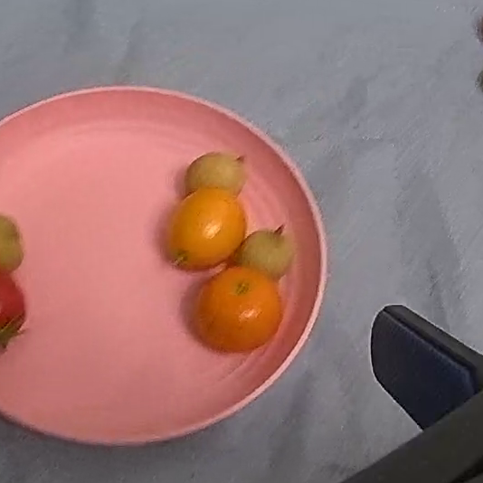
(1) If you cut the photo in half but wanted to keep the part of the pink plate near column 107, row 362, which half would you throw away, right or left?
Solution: right
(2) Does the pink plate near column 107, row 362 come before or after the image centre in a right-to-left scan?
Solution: after
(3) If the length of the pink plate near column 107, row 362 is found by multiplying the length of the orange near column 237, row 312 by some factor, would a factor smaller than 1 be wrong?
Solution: yes
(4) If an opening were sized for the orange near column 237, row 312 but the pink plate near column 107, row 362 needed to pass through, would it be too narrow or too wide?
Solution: too narrow
